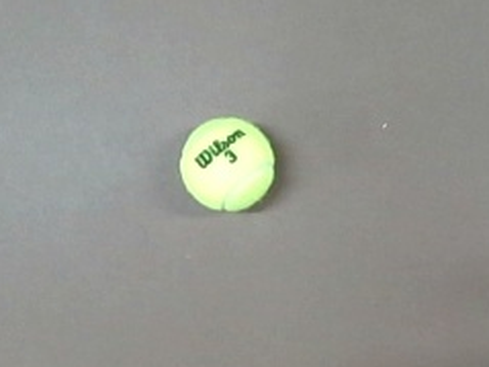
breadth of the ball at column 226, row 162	0.07 m
